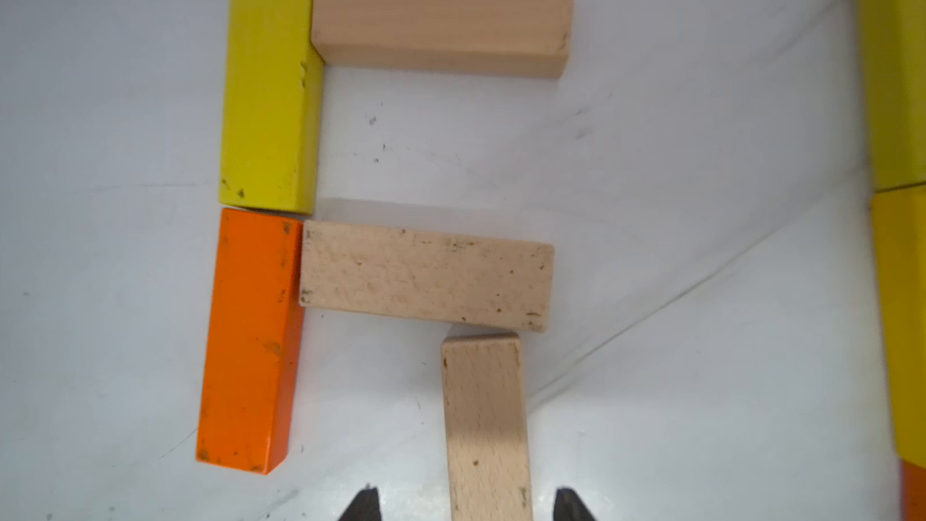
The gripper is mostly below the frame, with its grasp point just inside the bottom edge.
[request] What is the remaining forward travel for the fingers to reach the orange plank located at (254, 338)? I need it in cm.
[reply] The orange plank located at (254, 338): 4.8 cm.
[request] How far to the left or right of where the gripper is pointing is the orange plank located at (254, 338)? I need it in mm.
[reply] From here, 73 mm left.
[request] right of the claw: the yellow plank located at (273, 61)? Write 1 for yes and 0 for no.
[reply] 0
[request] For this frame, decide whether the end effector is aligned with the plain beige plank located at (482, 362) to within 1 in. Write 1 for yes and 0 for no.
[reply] 1
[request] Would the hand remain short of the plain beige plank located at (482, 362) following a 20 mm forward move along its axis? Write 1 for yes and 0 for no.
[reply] 1
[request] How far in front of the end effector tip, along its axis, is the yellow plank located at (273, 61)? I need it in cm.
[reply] 8.2 cm more.
